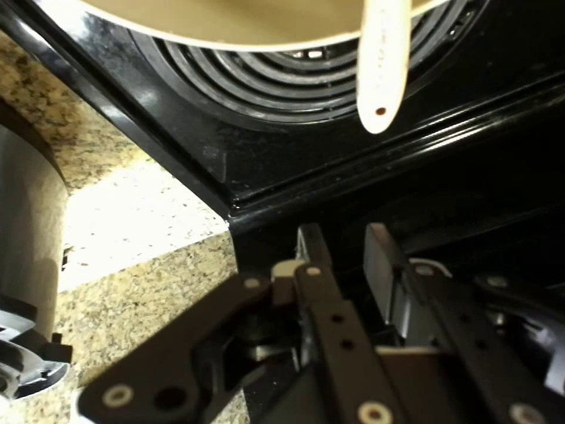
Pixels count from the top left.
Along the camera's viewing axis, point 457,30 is 29.0 centimetres out.
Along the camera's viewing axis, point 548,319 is 10.7 centimetres out.
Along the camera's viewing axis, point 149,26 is 17.9 centimetres out.
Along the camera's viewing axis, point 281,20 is 20.3 centimetres out.
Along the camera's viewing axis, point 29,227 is 30.7 centimetres out.
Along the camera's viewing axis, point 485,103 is 35.5 centimetres out.
